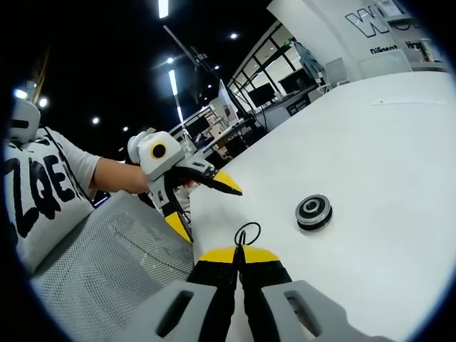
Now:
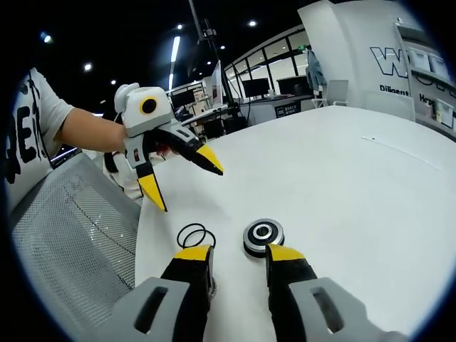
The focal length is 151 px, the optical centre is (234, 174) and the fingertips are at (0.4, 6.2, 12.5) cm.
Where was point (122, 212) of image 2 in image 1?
[172, 239]
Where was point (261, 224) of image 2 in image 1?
[309, 200]
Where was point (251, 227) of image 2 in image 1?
[301, 205]
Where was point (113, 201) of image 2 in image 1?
[161, 230]
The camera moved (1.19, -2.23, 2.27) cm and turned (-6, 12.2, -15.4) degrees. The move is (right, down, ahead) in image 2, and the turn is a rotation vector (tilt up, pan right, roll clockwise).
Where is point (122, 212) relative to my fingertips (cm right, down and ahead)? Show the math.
Same point in image 1: (172, 239)
Lens distortion: too large to triangulate
Depth by eye ≈ 23.2 cm
Right of the camera ≈ -22.5 cm
Down from the camera ≈ 7.6 cm
Offset = (right, down, depth) − fingertips = (-22.5, 7.6, 23.2) − (0.4, 6.2, 12.5) = (-22.9, 1.4, 10.7) cm
Is that point where the fingertips would close? no
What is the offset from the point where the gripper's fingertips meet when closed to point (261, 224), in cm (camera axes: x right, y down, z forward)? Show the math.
Same point in image 1: (309, 200)
Lens distortion: too large to triangulate
Depth by eye ≈ 15.2 cm
Right of the camera ≈ 2.8 cm
Down from the camera ≈ 5.3 cm
Offset = (right, down, depth) − fingertips = (2.8, 5.3, 15.2) − (0.4, 6.2, 12.5) = (2.4, -0.9, 2.7) cm
Is that point where the fingertips would close? no
